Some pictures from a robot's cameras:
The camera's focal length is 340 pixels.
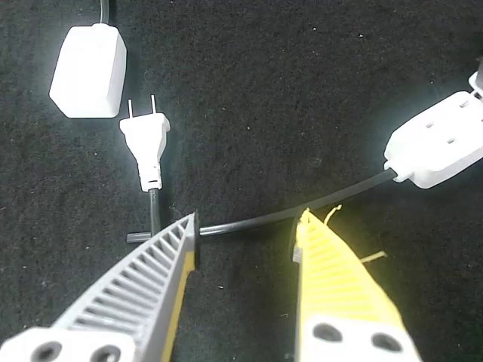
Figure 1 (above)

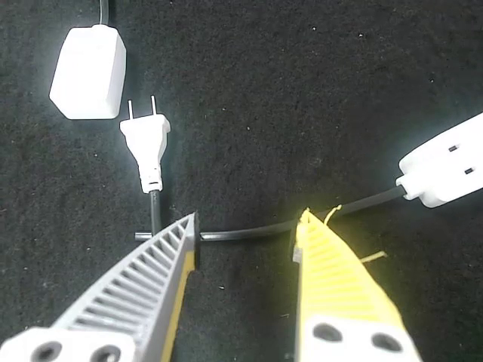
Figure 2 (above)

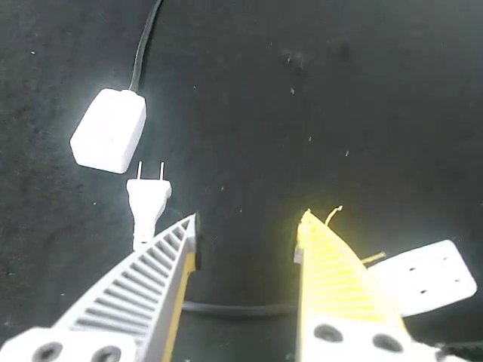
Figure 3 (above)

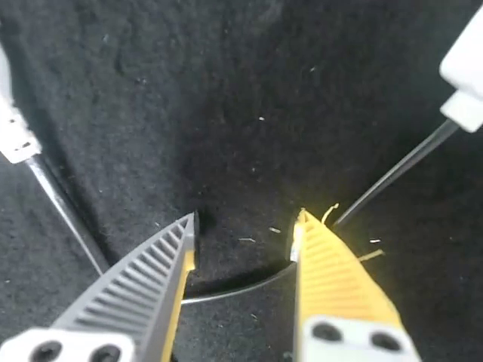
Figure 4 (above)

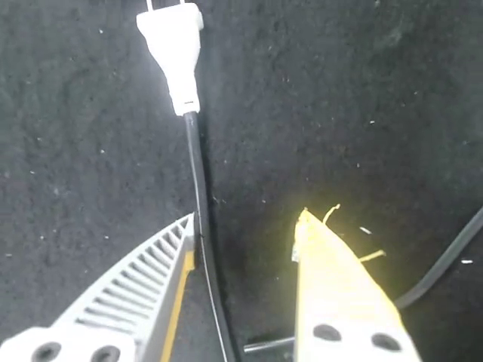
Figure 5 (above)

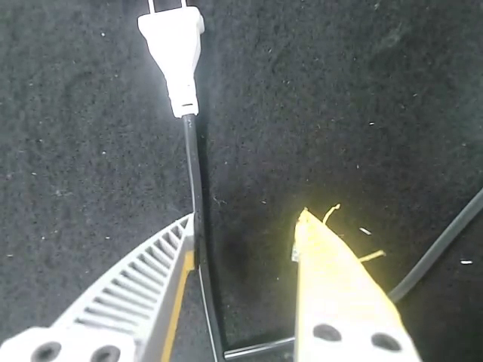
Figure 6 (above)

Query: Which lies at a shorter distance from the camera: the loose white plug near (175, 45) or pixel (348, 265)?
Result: pixel (348, 265)
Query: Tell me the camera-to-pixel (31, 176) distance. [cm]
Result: 15.1 centimetres
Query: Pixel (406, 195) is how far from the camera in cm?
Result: 13.6 centimetres
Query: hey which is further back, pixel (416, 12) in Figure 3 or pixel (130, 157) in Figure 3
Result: pixel (416, 12) in Figure 3
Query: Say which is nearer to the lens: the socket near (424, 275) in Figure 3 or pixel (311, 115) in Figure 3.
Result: the socket near (424, 275) in Figure 3
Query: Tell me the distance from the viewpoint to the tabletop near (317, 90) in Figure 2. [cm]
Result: 20.0 centimetres
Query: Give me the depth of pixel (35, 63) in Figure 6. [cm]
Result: 15.5 centimetres
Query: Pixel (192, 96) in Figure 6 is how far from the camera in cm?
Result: 14.0 centimetres
